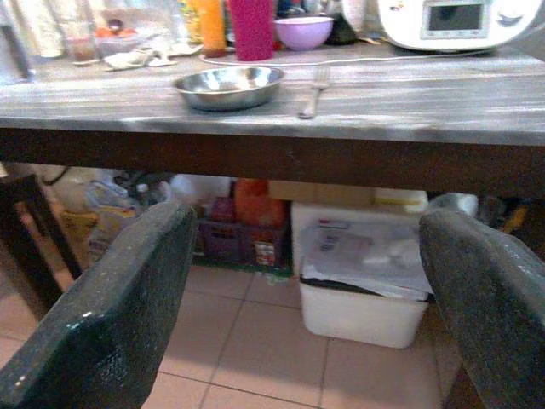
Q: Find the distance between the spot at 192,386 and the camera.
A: 0.893 m
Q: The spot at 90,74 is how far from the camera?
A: 0.732 m
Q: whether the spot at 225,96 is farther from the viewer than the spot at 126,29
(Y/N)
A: N
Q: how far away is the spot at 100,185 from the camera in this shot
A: 1.122 m
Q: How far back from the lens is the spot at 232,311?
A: 1.076 m
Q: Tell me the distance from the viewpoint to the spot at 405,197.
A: 0.985 m
